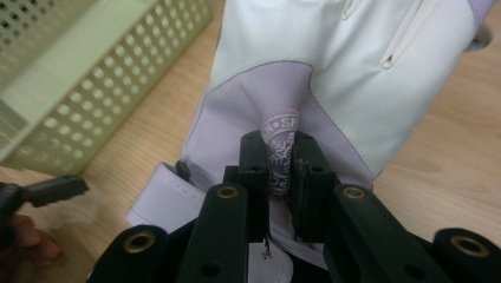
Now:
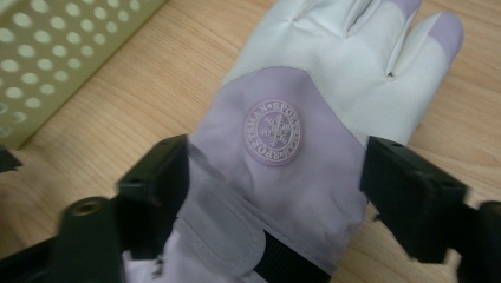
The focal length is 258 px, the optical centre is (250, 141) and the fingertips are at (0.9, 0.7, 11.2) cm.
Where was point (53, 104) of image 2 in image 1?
[100, 141]
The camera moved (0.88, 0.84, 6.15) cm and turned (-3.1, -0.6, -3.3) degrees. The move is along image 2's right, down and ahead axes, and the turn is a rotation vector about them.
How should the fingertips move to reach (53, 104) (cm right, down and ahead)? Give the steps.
Same point in image 1: (100, 141)
Lens distortion: small
With the camera's turn undone = (100, 141) rotated by (3.1, 0.6, 3.3) degrees = (104, 119)
Shift in x = 104 − 53 = 51 px
Pixels from centre = 104 − 250 = -146 px
Depth = (focal length × move right − pixels from centre × move ahead) ÷ shift = (258 × 0.88 − (-146) × 6.15) ÷ 51 = (227.04 − (-897.9)) ÷ 51 = 1124.94 ÷ 51 = 22.1 cm
Right of the camera ≈ -17.1 cm
Down from the camera ≈ -3.2 cm
Offset = (right, down, depth) − fingertips = (-17.1, -3.2, 22.1) − (0.9, 0.7, 11.2) = (-18.0, -3.9, 10.9) cm
Would closing now pinch that exact spot? no
